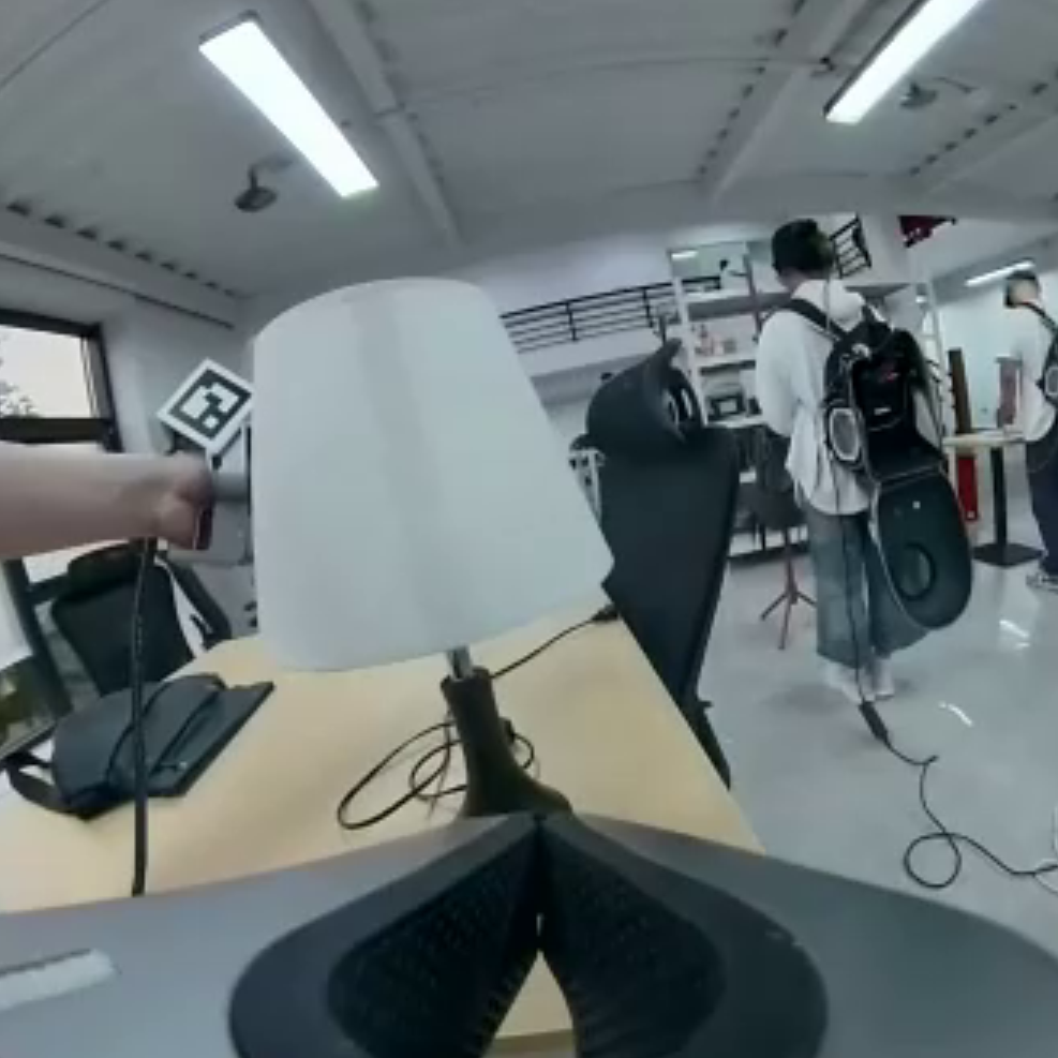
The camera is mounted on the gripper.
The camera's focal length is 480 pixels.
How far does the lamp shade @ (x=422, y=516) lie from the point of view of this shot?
It's roughly 19.5 cm from the lens.

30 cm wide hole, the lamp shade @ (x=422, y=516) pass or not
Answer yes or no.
Yes.

